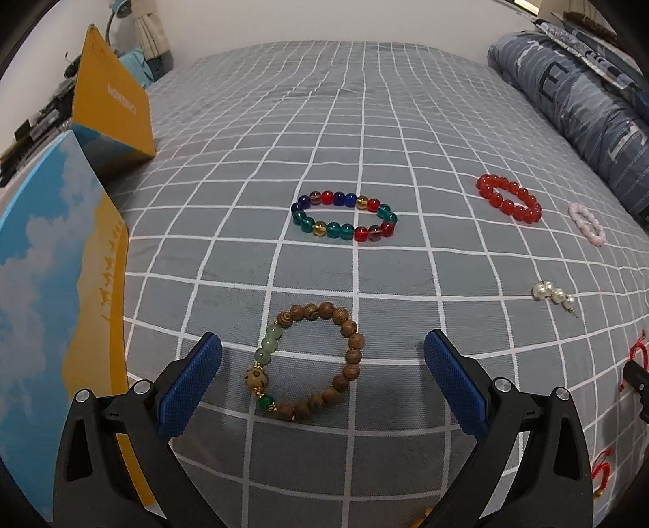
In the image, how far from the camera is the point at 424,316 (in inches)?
5.14

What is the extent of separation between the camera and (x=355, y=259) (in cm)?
15.5

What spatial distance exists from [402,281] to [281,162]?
16.8 centimetres

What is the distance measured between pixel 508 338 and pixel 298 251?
14.6 cm

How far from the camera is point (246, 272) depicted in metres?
0.152

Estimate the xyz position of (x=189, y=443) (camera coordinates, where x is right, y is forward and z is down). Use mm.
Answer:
(-71, 94, 94)

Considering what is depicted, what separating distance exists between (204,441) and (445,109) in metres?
0.570

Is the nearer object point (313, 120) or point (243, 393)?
point (243, 393)

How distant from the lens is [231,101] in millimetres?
410

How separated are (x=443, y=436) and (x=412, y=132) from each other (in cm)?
32.8

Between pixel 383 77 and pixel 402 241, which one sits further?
pixel 383 77

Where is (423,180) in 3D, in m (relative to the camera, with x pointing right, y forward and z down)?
(0.093, 0.208, -0.080)

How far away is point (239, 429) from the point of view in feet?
0.330

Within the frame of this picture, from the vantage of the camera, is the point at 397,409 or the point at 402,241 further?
the point at 402,241

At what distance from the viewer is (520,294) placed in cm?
13.3

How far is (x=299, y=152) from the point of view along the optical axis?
0.244m

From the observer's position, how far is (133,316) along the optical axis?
0.137 meters
